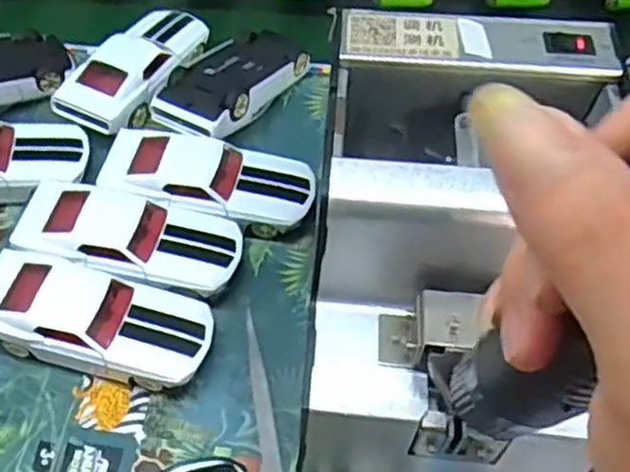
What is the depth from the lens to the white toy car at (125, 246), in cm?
42.4
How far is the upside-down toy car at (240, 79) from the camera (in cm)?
49.1
